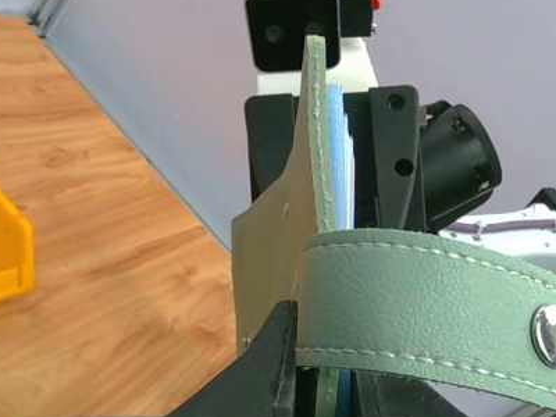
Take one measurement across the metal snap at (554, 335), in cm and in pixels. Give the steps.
Real span ≈ 1.0 cm
Edge pixels: (554, 306), (554, 367)
Span in pixels = 367 − 306 = 61 px
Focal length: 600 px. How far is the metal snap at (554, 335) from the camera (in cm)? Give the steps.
Depth = focal length × real span / span in pixels = 600 × 1.0 / 61 = 9.8 cm
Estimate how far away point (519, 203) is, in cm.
84.2
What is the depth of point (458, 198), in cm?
35.0
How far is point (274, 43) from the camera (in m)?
0.28
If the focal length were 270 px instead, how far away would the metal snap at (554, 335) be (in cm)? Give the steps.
Depth = focal length × real span / span in pixels = 270 × 1.0 / 61 = 4.4 cm
